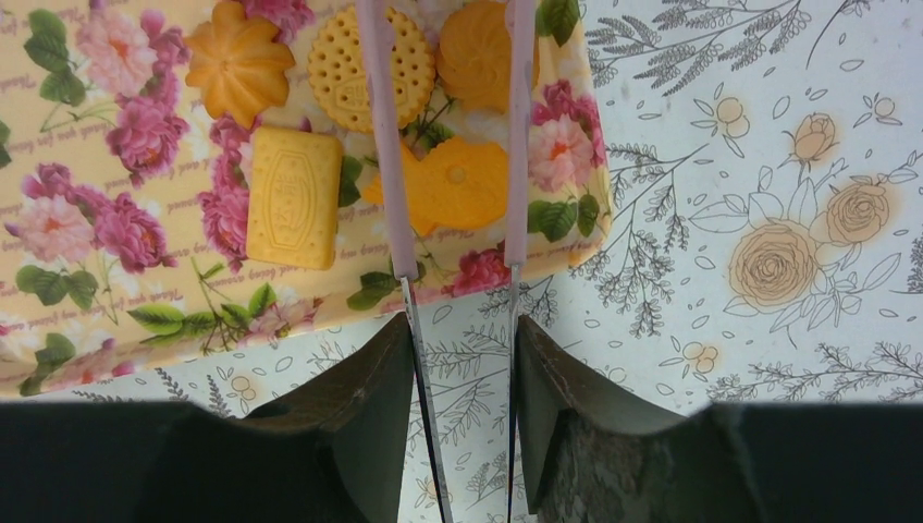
(1) Exceeds 20 mm in width: the stamped rectangular biscuit near (296, 157)?
Solution: Yes
(2) How long is the stamped rectangular biscuit near (296, 157) in actual size in millimetres?
Solution: 54 mm.
(3) What's the z-distance of the floral tray near (136, 291) from the camera in millimetres?
Solution: It's 212 mm away.
